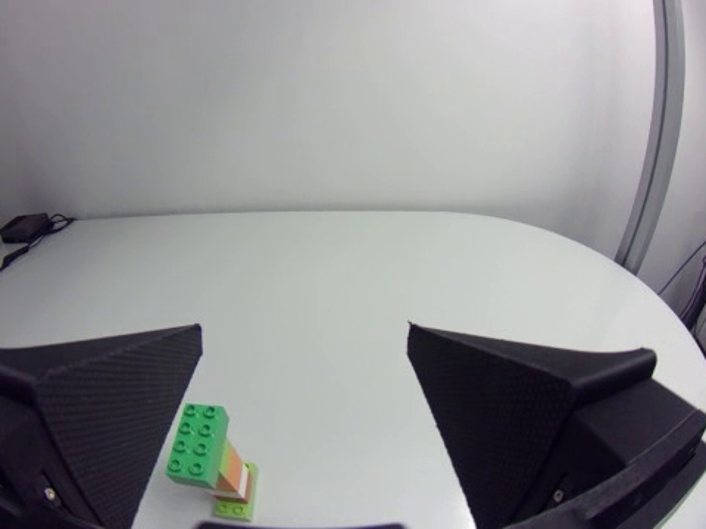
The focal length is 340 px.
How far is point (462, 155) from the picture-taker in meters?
0.687

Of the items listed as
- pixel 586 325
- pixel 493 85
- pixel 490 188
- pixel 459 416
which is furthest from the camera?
pixel 490 188

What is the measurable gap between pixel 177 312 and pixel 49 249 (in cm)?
61.3

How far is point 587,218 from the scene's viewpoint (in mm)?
756

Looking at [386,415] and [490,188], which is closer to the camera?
[386,415]

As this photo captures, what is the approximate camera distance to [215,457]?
7.38 inches

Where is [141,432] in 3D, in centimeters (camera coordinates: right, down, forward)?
(-5.2, 4.4, 6.5)

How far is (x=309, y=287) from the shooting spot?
53.7 cm

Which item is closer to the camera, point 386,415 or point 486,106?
point 386,415

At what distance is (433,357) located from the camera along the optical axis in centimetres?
9.9

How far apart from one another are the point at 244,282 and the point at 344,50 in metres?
0.483

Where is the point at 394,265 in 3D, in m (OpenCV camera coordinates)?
(0.074, 0.002, 0.585)

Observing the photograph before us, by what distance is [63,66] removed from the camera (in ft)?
1.684

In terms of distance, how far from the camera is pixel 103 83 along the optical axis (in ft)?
1.848

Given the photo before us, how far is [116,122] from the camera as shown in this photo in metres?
0.632

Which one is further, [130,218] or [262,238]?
[130,218]

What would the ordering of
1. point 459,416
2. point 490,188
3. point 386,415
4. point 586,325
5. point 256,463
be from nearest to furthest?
point 459,416, point 256,463, point 386,415, point 586,325, point 490,188

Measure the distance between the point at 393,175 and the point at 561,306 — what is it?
0.445 meters

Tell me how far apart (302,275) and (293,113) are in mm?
344

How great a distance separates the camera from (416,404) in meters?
0.360

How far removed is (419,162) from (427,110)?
117 millimetres

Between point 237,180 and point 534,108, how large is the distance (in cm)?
71.0

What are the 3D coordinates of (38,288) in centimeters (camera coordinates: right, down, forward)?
(-71.4, 7.0, 51.6)
